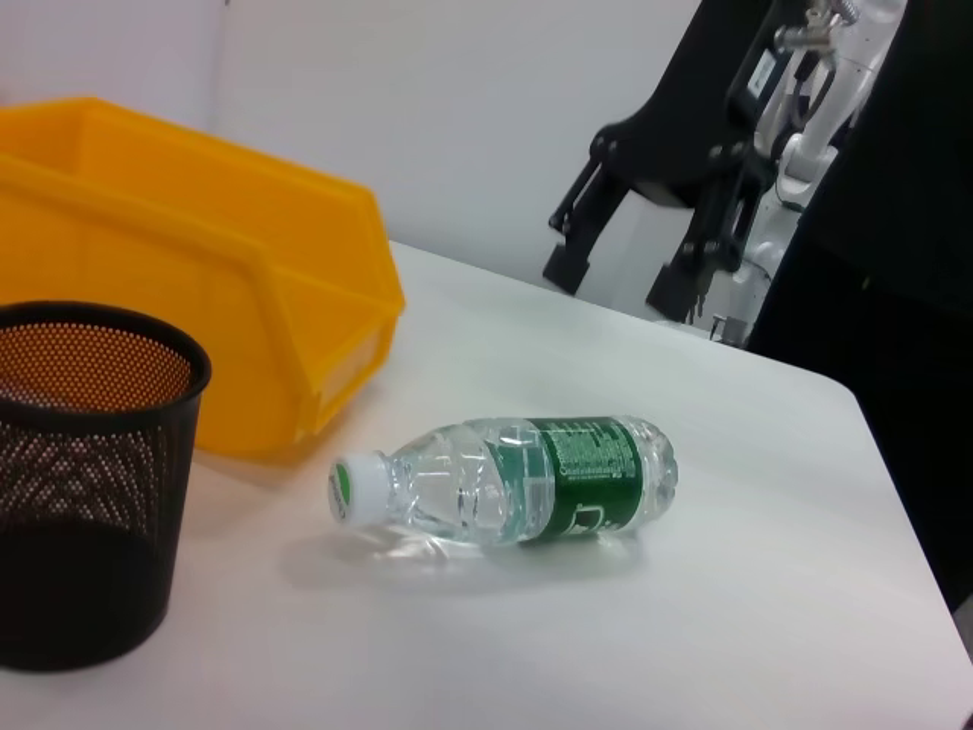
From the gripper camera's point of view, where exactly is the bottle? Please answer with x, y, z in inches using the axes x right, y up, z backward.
0.3, -2.0, -16.5
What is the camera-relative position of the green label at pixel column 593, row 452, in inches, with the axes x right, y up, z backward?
2.2, -1.6, -17.6
